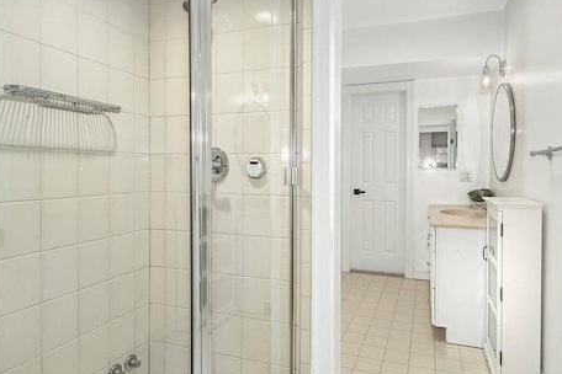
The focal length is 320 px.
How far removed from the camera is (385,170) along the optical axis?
3765 mm

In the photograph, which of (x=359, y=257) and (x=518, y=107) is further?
(x=359, y=257)

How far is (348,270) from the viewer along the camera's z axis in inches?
155

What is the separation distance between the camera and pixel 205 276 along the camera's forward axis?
1.11 m

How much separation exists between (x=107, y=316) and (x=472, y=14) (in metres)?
3.41

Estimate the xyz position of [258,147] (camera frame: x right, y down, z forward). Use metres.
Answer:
(-0.09, -0.18, 1.50)

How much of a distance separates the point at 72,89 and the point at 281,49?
863 mm

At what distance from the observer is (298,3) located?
157 cm

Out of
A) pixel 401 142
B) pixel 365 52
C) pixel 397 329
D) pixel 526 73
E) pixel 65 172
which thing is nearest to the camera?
pixel 65 172

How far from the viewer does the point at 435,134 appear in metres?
3.39

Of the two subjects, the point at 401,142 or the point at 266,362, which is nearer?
the point at 266,362

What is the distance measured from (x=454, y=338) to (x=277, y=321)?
1.44 metres

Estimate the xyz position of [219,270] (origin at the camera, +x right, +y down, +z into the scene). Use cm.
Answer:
(-22, 31, 125)

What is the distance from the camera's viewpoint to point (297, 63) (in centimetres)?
157

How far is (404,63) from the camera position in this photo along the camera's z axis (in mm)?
2932

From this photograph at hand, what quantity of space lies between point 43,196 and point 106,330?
58 cm

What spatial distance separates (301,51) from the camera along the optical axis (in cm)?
156

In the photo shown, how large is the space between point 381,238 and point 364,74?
74.6 inches

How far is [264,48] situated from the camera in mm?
1501

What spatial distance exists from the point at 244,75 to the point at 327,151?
1.64 feet

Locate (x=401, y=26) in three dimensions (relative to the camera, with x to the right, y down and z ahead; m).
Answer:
(1.14, -1.51, 2.93)

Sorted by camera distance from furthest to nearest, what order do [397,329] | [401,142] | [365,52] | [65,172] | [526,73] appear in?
1. [401,142]
2. [365,52]
3. [397,329]
4. [526,73]
5. [65,172]

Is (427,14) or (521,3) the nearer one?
(521,3)
